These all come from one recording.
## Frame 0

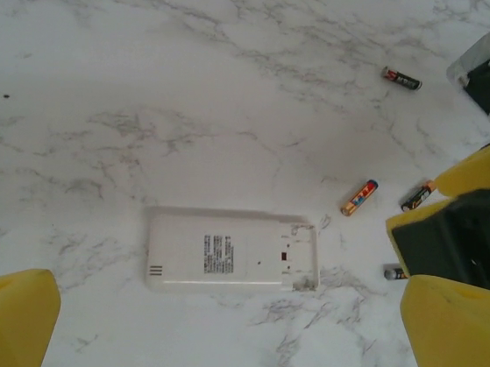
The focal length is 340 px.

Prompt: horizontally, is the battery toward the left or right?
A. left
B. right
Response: B

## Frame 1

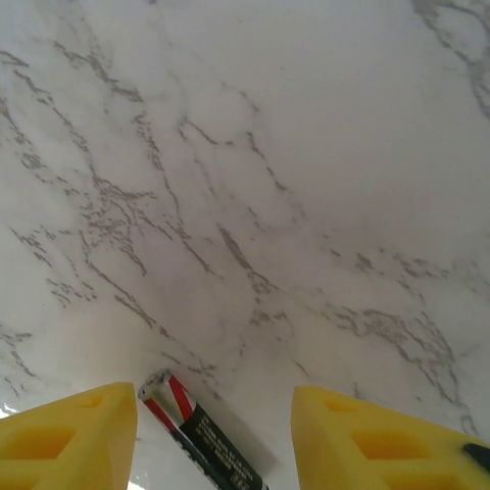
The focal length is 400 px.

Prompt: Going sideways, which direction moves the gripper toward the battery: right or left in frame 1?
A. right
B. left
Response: B

